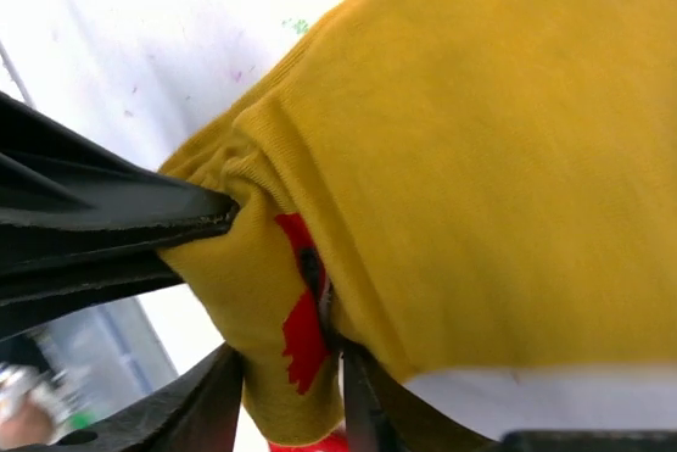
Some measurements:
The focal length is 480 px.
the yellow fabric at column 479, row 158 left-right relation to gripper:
right
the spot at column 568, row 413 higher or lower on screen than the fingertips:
lower
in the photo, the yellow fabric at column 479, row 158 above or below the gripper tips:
above
